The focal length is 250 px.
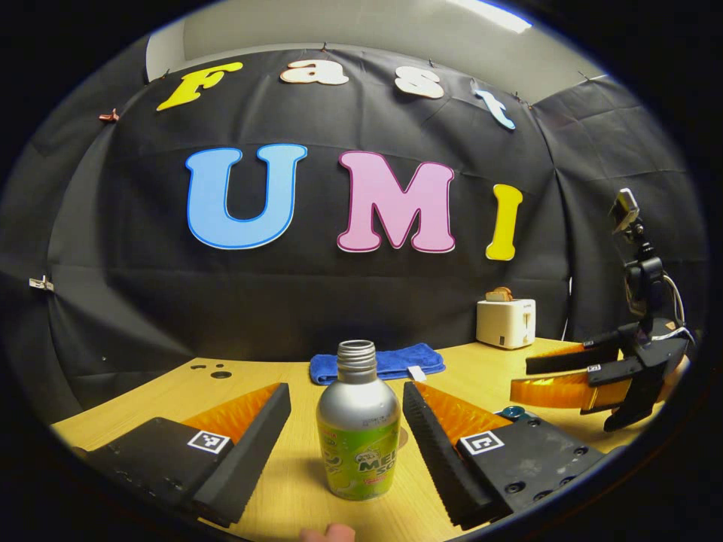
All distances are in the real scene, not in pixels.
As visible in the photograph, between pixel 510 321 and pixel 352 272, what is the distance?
546 millimetres

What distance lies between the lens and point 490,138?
0.81 meters

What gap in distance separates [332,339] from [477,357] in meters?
0.43

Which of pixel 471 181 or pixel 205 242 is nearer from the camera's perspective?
pixel 205 242

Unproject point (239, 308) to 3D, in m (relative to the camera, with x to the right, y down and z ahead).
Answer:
(-0.297, 0.102, 0.535)

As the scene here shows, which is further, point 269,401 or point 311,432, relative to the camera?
point 311,432

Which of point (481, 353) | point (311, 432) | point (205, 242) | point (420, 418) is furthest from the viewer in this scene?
point (481, 353)

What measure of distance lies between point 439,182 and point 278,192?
1.552 ft

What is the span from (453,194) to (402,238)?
0.29 m

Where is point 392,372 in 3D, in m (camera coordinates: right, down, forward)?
(0.070, 0.257, 0.502)

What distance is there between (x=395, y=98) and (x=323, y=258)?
0.68 meters

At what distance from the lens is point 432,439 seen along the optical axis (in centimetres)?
7.5

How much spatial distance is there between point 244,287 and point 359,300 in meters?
0.29

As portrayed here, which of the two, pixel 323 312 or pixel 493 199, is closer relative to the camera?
pixel 323 312

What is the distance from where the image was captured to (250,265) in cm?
53.6

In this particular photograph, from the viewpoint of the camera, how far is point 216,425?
0.07 metres

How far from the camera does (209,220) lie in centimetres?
49.3

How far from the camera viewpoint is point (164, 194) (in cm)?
45.2

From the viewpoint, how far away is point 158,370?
45.0 centimetres

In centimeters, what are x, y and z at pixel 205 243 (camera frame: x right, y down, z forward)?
(-37.5, -7.7, 49.9)

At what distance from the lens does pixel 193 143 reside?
0.46 meters

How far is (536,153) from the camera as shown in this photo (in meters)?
0.94

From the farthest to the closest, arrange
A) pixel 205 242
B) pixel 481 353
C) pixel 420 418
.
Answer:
1. pixel 481 353
2. pixel 205 242
3. pixel 420 418
